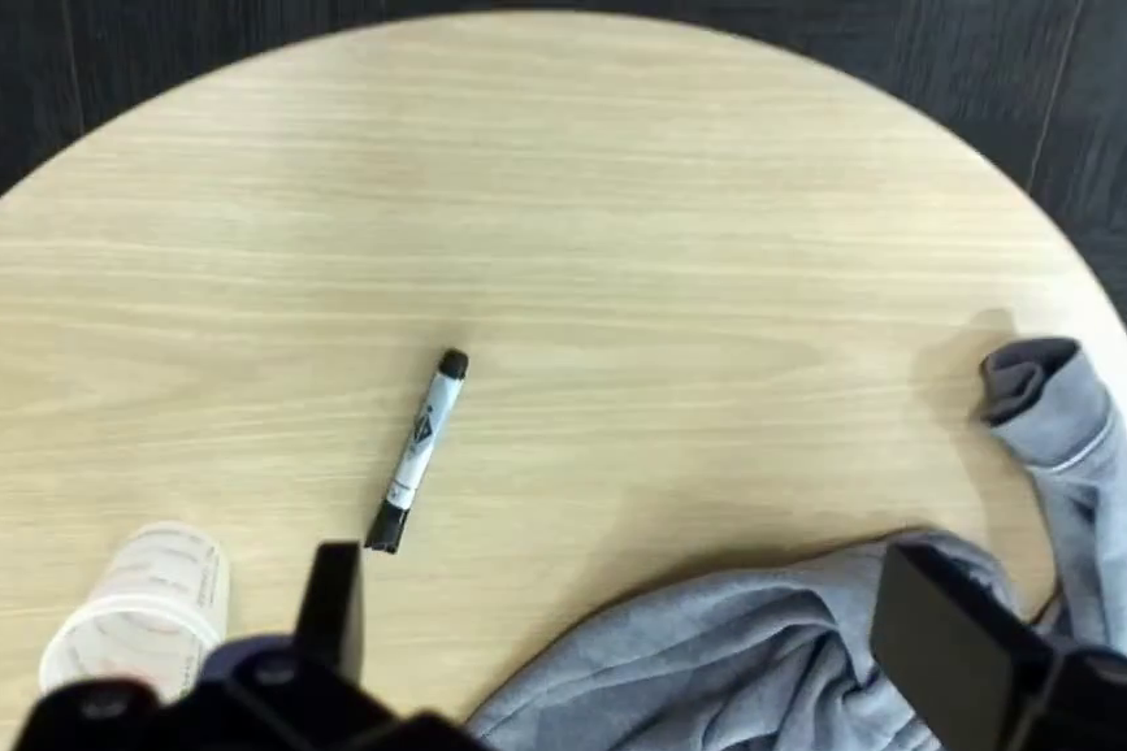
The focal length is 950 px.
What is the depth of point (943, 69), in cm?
116.4
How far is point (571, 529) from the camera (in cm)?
59.2
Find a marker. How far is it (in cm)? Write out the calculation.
Position in the image: (455, 361)
Endpoints: (379, 550), (457, 350)
Span in pixels = √((457 - 379)² + (550 - 350)²) = 215 px
Physical span ≈ 12.8 cm
Distance = focal length × physical span / span in pixels = 950 × 12.8 / 215 = 56.6 cm
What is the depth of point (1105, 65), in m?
1.173
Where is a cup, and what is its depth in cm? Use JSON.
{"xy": [143, 632], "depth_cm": 50.8}
